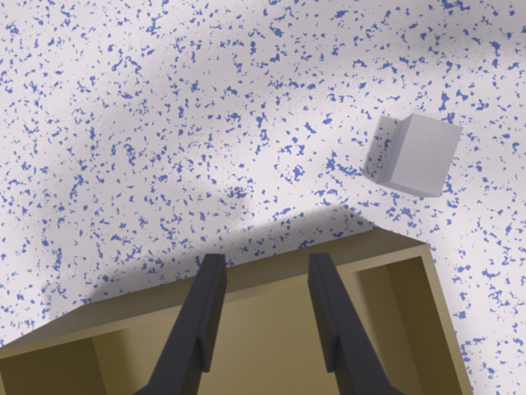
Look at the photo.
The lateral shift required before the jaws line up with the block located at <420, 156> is 9.7 cm to the right.
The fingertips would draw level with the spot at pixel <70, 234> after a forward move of 10.9 cm.
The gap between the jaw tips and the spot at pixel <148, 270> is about 15.2 cm.
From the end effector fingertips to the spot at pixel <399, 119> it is 15.9 cm.
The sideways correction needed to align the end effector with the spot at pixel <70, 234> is 16.5 cm to the left.
